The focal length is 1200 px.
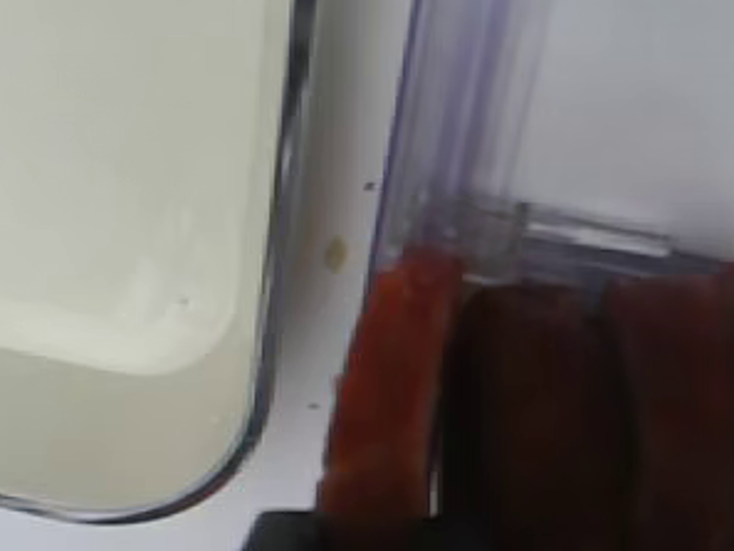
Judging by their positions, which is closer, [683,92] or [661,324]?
[661,324]

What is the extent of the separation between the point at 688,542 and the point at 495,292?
0.120 ft

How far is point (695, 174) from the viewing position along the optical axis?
0.161 m

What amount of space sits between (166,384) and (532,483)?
0.258ft

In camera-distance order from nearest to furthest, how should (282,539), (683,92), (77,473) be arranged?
(282,539)
(683,92)
(77,473)

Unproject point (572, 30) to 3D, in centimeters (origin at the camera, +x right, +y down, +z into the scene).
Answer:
(2.6, -3.1, 15.5)

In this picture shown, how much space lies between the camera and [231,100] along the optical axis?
166 mm

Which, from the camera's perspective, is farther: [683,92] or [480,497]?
[683,92]

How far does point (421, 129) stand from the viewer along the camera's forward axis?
0.165m

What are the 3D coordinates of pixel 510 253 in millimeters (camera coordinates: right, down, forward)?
(20, -3, 168)

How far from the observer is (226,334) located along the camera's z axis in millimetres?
186

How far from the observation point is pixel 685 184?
0.532 feet

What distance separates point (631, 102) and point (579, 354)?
4.2 centimetres

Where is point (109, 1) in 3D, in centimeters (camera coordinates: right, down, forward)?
(-3.4, -3.7, 16.2)

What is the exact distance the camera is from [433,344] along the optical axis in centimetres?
12.3

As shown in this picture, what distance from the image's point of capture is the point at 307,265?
7.05 inches

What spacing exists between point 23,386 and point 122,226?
0.105 ft

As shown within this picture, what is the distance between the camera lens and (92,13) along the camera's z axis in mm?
163

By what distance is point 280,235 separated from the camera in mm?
149

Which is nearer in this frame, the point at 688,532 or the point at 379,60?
the point at 688,532

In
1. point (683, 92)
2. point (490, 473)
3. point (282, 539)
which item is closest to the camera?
point (282, 539)

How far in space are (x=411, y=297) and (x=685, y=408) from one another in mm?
31

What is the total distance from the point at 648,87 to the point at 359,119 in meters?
0.039
